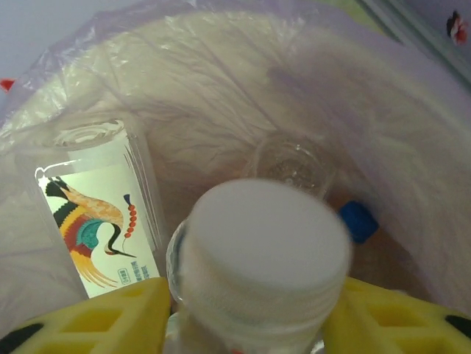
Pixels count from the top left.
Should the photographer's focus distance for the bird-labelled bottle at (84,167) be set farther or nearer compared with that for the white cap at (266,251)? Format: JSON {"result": "farther"}
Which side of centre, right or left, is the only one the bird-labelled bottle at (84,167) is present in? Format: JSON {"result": "left"}
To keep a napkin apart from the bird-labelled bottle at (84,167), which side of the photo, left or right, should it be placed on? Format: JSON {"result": "right"}
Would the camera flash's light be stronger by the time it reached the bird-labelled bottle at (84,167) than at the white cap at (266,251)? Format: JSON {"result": "no"}
